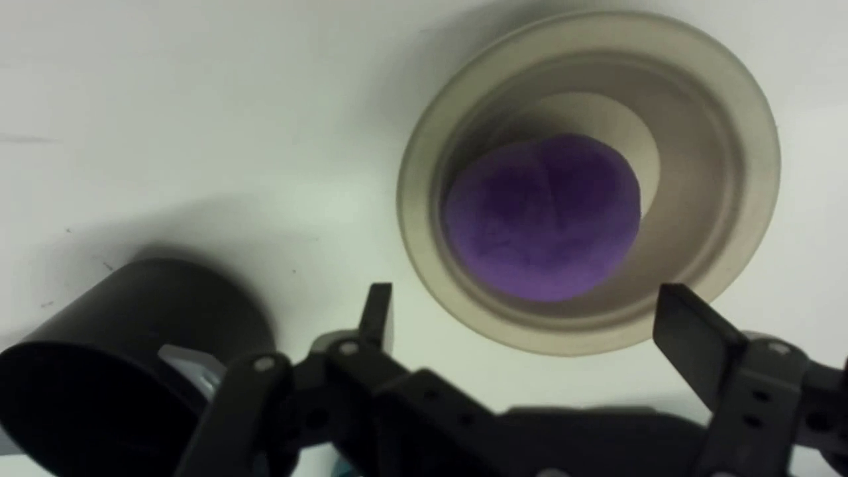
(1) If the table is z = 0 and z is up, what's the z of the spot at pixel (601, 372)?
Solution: 0.0 cm
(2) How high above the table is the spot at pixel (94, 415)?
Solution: 4.9 cm
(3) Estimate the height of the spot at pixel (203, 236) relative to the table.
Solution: 0.0 cm
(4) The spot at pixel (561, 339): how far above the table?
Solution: 5.1 cm
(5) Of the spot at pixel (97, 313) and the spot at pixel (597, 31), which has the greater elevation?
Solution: the spot at pixel (97, 313)
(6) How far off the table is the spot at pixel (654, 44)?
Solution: 3.6 cm
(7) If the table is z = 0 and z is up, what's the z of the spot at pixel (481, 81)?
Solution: 4.1 cm
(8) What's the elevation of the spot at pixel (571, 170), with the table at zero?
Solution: 6.5 cm
